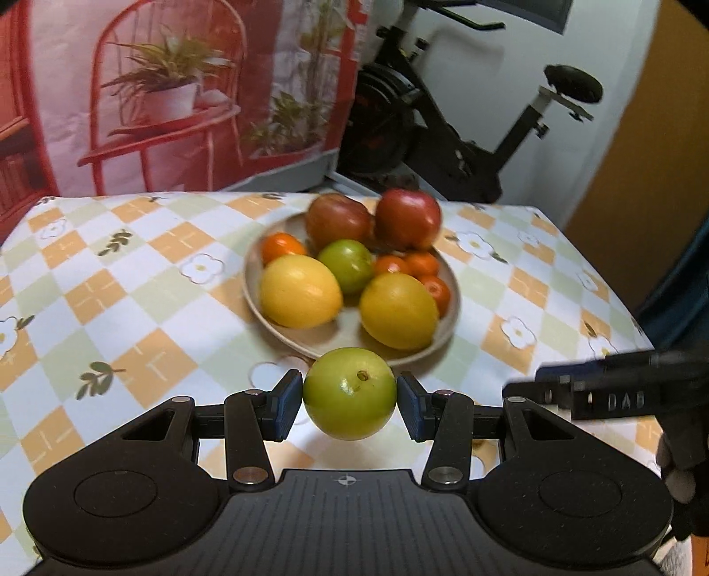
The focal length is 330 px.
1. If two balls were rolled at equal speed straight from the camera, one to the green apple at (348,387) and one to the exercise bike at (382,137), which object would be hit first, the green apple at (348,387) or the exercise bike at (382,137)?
the green apple
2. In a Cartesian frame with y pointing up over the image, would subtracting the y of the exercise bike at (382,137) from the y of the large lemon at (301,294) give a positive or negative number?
negative
